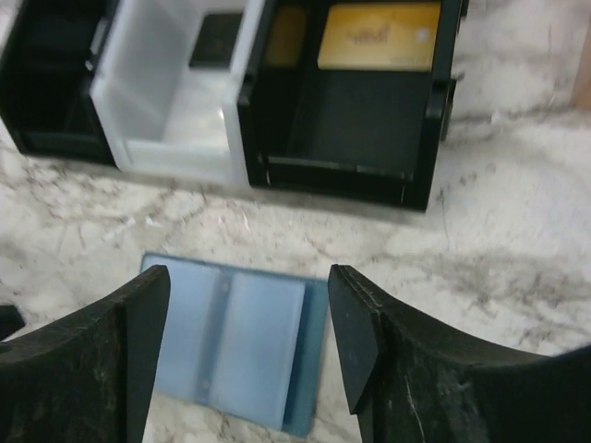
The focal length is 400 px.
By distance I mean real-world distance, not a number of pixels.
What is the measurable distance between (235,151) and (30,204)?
25.3cm

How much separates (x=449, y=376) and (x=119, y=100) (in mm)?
310

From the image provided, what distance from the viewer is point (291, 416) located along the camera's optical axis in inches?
10.33

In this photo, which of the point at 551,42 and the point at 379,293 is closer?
the point at 379,293

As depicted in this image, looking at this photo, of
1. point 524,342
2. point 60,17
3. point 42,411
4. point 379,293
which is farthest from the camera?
point 60,17

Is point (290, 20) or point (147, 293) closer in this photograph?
point (147, 293)

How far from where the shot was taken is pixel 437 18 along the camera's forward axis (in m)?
0.30

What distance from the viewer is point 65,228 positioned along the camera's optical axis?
362 mm

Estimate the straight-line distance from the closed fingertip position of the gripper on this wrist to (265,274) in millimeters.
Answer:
151

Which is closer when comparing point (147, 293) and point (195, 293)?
point (147, 293)

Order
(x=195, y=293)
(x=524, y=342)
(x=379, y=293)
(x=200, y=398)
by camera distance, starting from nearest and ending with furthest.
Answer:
(x=379, y=293) < (x=524, y=342) < (x=200, y=398) < (x=195, y=293)

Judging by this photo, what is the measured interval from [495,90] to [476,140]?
3.8 cm

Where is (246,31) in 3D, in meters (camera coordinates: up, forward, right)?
(0.123, 0.258, -0.033)

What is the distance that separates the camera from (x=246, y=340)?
279 millimetres

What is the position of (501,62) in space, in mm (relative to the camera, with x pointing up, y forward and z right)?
(111, 289, 144)

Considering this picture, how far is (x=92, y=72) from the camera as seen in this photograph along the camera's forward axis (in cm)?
28.8

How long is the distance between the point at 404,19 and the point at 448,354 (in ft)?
1.00

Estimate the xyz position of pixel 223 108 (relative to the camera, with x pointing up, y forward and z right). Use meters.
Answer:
(0.072, 0.254, -0.046)

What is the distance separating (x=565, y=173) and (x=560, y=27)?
105 mm

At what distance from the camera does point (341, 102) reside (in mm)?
312

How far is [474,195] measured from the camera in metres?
0.27

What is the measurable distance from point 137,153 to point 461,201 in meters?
0.24

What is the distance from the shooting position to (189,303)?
302 mm

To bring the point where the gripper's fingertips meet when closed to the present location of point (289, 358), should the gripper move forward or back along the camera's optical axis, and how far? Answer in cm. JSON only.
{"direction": "forward", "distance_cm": 11.6}

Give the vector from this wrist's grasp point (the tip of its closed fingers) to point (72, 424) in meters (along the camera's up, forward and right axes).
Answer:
(-0.018, -0.077, -0.024)

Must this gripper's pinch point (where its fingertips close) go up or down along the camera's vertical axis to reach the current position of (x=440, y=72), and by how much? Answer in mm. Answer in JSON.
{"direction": "up", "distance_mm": 98}

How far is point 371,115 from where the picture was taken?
303 millimetres
